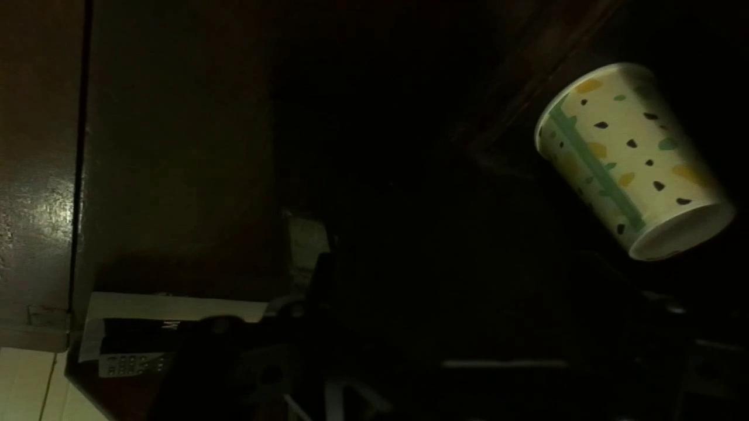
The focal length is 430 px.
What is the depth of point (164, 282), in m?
0.408
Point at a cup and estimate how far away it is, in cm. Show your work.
Location: (632, 161)
Edges: (575, 80), (681, 252)
Apparent span = √((681 - 575)² + (252 - 80)²) = 202 px
True span ≈ 13.2 cm
Depth = focal length × true span / apparent span = 430 × 13.2 / 202 = 28.1 cm
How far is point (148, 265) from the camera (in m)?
0.380
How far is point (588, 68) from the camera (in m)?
0.286
